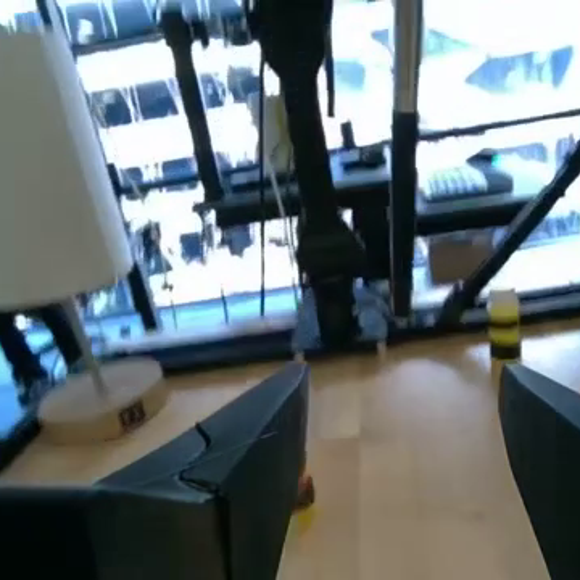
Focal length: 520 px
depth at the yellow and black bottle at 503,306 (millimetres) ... 553
